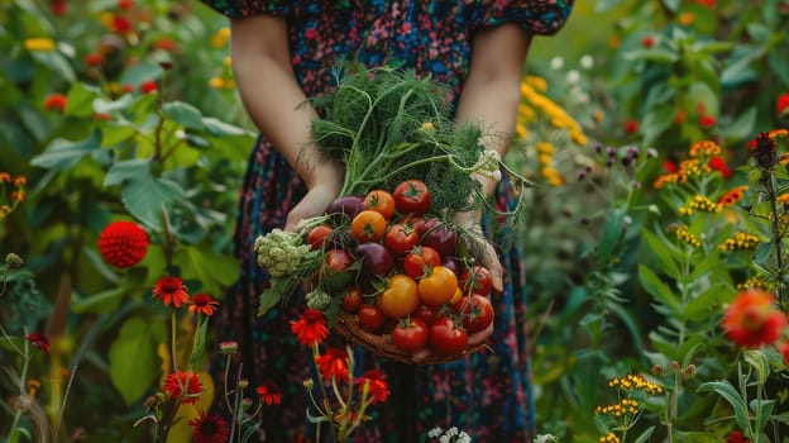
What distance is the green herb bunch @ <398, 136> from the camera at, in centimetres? 139.7 centimetres
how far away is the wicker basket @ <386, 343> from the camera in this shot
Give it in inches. 50.5 inches
